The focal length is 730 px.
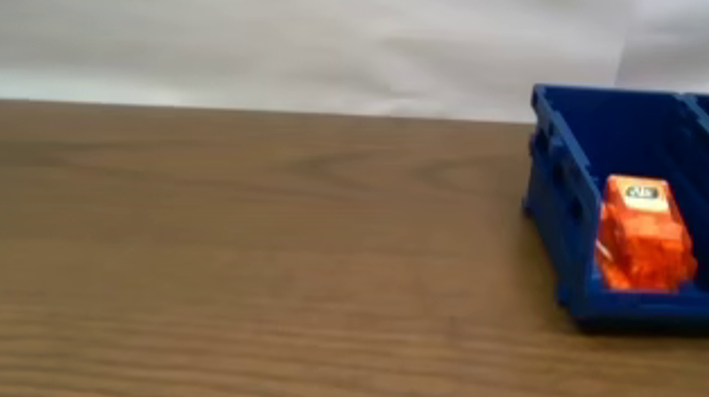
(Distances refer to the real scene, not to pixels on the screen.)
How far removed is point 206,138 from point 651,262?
353mm

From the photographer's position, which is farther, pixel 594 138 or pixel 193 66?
pixel 193 66

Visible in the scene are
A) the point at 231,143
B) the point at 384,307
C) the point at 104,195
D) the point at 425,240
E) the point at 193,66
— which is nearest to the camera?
the point at 384,307

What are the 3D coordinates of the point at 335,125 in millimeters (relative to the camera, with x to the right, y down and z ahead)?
(-16, -62, 623)

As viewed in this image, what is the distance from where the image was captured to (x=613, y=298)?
372mm

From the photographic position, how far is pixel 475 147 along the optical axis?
59.4 centimetres

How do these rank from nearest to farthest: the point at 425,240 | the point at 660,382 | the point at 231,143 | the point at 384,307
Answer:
the point at 660,382
the point at 384,307
the point at 425,240
the point at 231,143

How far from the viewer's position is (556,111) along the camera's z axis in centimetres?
43.4

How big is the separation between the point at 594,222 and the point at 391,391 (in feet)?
0.432

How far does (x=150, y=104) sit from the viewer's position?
0.640m

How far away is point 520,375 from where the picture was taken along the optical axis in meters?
0.365

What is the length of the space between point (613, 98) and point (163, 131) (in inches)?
13.55

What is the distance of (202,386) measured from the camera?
13.85 inches

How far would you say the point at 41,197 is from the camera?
502 mm

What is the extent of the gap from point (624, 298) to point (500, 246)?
0.357 feet

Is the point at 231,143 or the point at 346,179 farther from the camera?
the point at 231,143

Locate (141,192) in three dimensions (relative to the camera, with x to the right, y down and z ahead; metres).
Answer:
(-0.147, -0.004, 0.510)

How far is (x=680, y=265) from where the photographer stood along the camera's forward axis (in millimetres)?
387

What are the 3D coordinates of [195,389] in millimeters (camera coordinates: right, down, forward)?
(-76, 92, 350)

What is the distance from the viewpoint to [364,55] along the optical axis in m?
0.615

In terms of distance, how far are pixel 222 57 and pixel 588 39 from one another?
0.304m

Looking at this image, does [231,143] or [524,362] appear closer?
[524,362]

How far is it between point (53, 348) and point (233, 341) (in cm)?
9.0
